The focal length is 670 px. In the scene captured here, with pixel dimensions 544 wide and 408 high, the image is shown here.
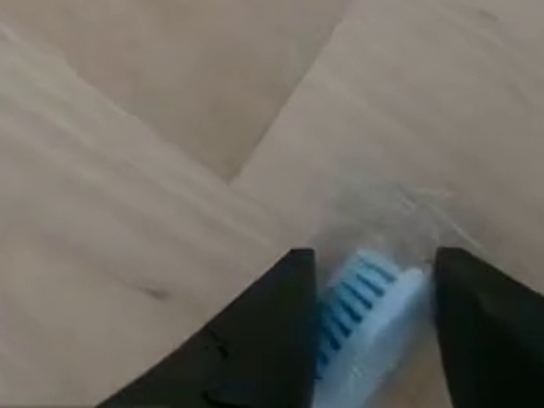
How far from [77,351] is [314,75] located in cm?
6.4

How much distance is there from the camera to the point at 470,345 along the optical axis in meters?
0.09

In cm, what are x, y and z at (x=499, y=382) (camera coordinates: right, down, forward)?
(2.7, 2.1, 7.9)

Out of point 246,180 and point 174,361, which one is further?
point 246,180

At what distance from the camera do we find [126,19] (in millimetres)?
121

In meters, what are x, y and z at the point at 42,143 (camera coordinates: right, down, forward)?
(-0.042, -0.011, 0.124)

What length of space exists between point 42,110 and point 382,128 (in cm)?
6.2

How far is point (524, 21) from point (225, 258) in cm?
6.5

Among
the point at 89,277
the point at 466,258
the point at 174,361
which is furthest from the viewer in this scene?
the point at 89,277

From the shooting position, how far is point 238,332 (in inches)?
2.97

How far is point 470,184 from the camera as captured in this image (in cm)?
10.9

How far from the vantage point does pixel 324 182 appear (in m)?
0.11

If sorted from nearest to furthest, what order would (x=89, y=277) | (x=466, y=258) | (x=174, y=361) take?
(x=174, y=361) → (x=466, y=258) → (x=89, y=277)

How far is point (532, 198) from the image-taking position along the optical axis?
0.11 metres

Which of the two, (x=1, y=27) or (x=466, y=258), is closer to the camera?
(x=466, y=258)

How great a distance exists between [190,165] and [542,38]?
6.4 centimetres

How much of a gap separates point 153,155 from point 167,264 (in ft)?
0.06

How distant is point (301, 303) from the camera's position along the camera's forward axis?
85 mm

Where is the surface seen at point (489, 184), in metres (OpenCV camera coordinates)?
(0.036, -0.003, 0.109)

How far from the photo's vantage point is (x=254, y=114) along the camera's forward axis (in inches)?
4.59

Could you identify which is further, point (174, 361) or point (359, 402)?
point (359, 402)

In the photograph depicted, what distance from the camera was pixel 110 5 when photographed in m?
0.12

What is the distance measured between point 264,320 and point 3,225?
67mm
